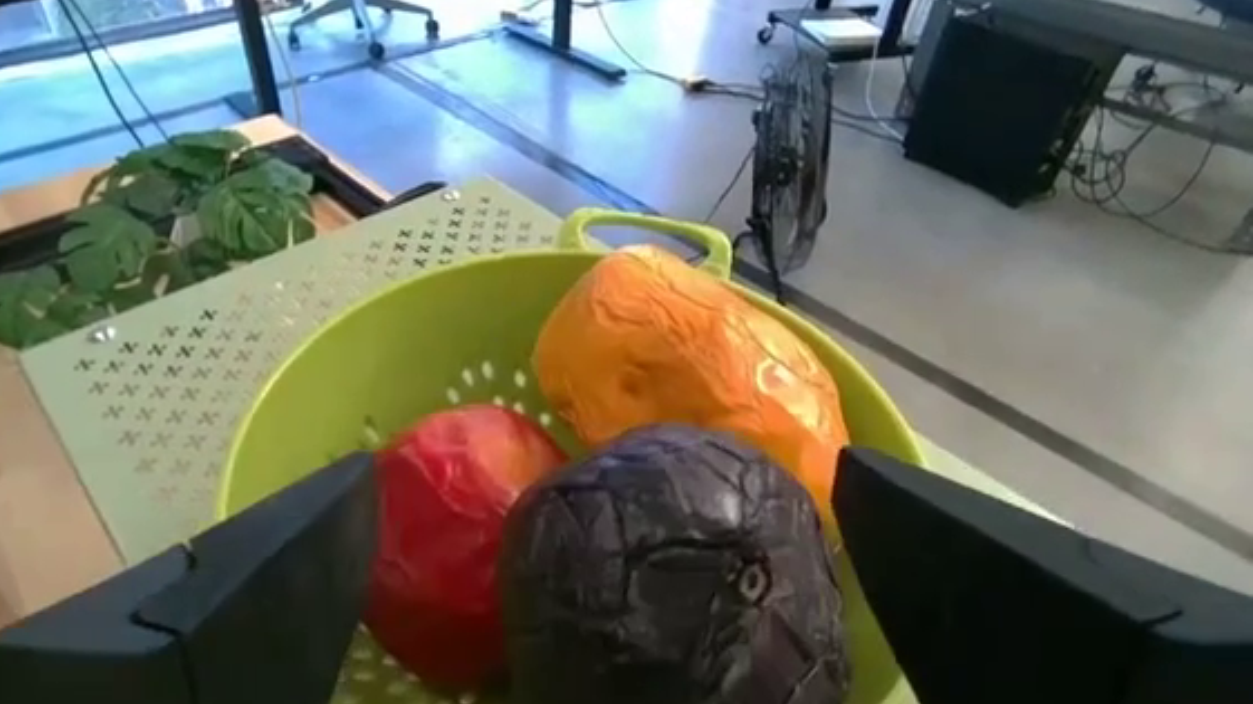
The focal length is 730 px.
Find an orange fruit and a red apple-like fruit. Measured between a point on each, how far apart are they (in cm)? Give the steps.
Orange fruit: at (697, 363), depth ≈ 15.9 cm
Red apple-like fruit: at (438, 541), depth ≈ 14.6 cm
Gap across the image ≈ 6.6 cm
Depth gap = 15.9 - 14.6 = 1.3 cm
Total distance = √(gap across the image² + depth gap²) = √(6.6² + 1.3²) = 6.7 cm
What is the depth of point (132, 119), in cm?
265.8
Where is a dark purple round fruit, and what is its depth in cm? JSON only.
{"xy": [673, 586], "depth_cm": 10.1}
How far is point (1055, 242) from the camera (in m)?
2.267
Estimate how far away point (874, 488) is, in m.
0.096
